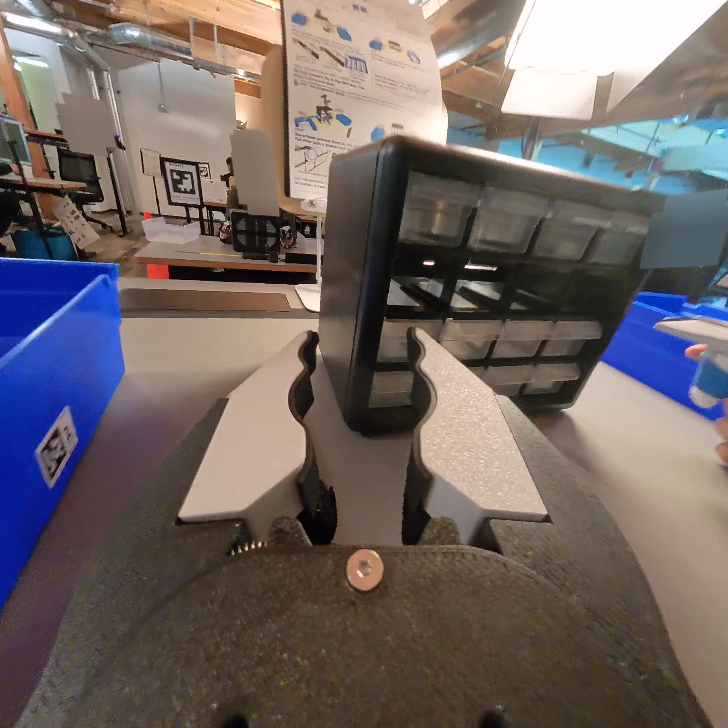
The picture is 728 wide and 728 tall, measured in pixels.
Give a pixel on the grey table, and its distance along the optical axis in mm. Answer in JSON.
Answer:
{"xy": [189, 354], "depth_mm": 352}

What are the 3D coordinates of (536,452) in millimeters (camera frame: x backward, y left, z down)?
(-75, -42, 22)

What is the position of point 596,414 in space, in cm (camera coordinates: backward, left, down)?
(-35.7, -27.2, 5.9)

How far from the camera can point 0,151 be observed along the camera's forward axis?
8.133 ft

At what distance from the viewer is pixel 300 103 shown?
0.50m

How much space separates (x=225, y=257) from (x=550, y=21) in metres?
1.54

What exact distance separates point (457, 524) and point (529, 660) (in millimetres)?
25

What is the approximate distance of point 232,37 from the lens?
194.91 inches

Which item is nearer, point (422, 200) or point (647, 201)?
point (422, 200)

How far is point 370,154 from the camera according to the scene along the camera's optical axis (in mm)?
187

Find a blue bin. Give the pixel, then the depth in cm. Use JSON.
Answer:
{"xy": [51, 354], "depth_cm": 16.7}

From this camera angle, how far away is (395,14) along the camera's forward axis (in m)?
0.57

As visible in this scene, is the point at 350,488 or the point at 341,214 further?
the point at 341,214

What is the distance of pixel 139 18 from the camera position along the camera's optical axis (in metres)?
4.57

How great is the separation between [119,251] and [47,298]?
198.03 inches

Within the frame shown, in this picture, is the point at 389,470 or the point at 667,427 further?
the point at 667,427

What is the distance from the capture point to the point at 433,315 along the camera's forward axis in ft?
0.78

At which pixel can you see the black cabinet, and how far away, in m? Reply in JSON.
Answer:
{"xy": [350, 275], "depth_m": 0.235}

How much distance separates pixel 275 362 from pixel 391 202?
12.8cm

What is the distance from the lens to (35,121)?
183.90 inches
